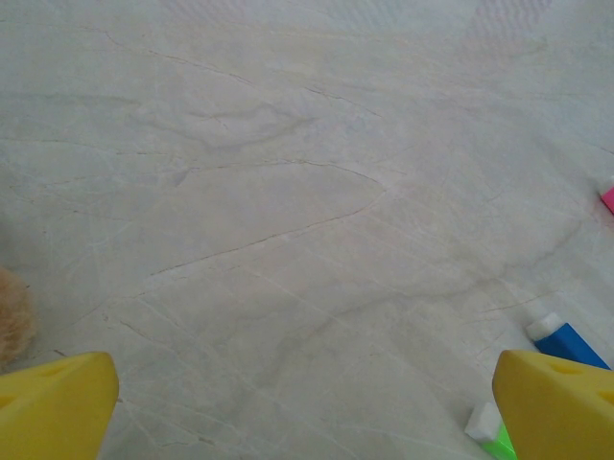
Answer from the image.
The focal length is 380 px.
**Question:** Which side of the green marker at (484, 426) do I put my fingers on to slide it farther from the gripper, left or right, in the camera view?
**Answer:** Left.

**Question:** If I stand where the camera is, which way do I move my hand to go from the brown teddy bear at (17, 330) to the green marker at (484, 426), left or right?
**Answer:** Right.

**Question:** If the brown teddy bear at (17, 330) were moved across to the opposite side of the gripper, which way would it go in the image, right or left?
**Answer:** Right.

